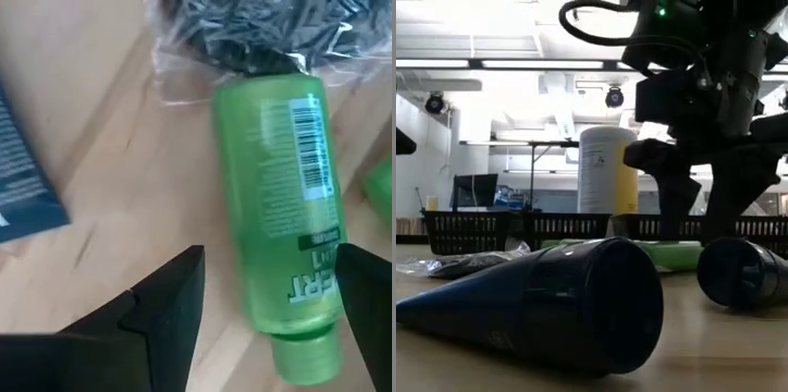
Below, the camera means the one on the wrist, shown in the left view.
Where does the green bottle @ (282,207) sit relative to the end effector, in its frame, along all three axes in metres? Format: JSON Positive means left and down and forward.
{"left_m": -0.002, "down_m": -0.014, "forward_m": 0.007}
